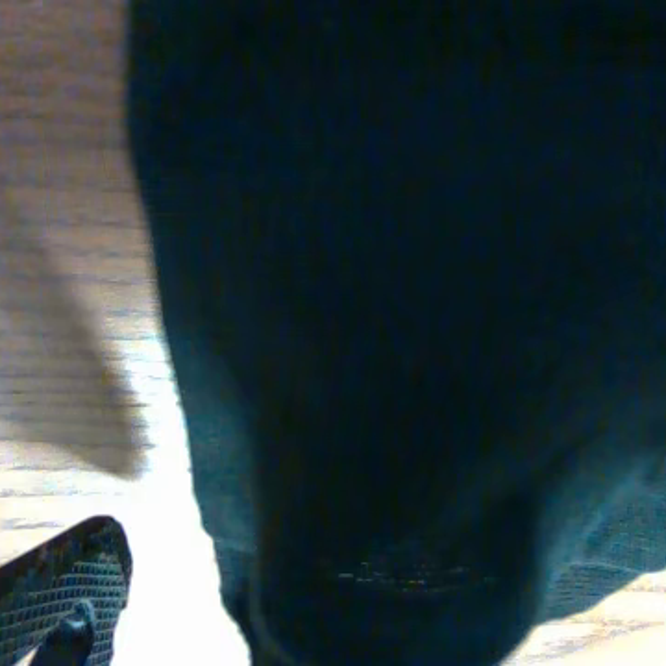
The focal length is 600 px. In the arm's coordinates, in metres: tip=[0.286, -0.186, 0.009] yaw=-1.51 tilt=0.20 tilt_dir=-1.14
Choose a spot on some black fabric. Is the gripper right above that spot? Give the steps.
Black fabric: pixel (572, 237)
Where the gripper would land: (382, 491)
Error right in the picture ≈ 0.031 m
Error up in the picture ≈ 0.045 m
Picture right, in the arm's axes = (cos(yaw), sin(yaw)) = (cos(-1.51), sin(-1.51)) = (0.061, -0.998)
Picture up, in the arm's axes = (-sin(yaw), cos(yaw)) = (0.998, 0.061)
Move = error right · picture right + error up · picture up = 0.031 · (0.061, -0.998) + 0.045 · (0.998, 0.061) = (0.047, -0.028) m
Goal = tip + move = (0.286, -0.186) + (0.047, -0.028) = (0.333, -0.214) m
Length of the move = √(0.047² + (-0.028)²) = 0.055 m
Lined up (within 0.02 m)? 0.055 ≥ 0.02, so no
